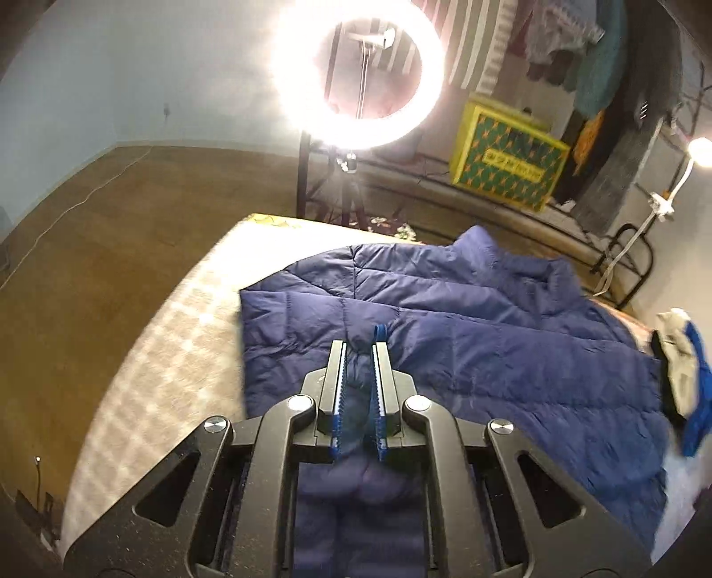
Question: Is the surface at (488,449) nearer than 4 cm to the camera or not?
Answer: No.

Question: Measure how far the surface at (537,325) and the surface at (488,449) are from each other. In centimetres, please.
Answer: About 30.5 cm apart.

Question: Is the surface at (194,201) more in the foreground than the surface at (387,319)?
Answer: No.

